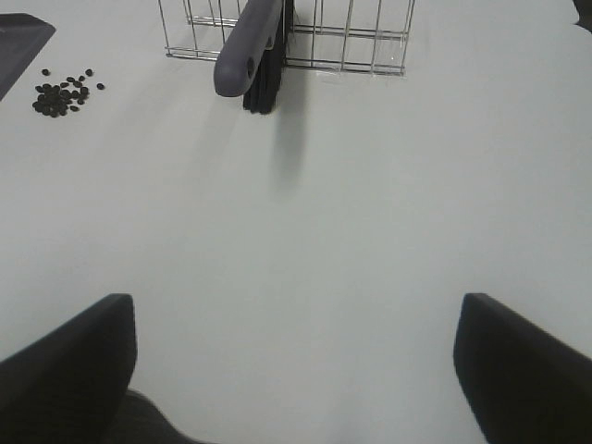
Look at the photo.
<question>Estimate how far the spot at (x=492, y=107) lies from the spot at (x=230, y=310) in the physical scene. [mm] Number only.</question>
<answer>376</answer>
<question>Estimate how far the spot at (x=350, y=181) lies from the spot at (x=151, y=427) in the physical scene. [mm] Number only.</question>
<answer>274</answer>
<question>Estimate how far the spot at (x=66, y=419) lies from the spot at (x=556, y=171) in the physical scene. [mm] Number only.</question>
<answer>497</answer>
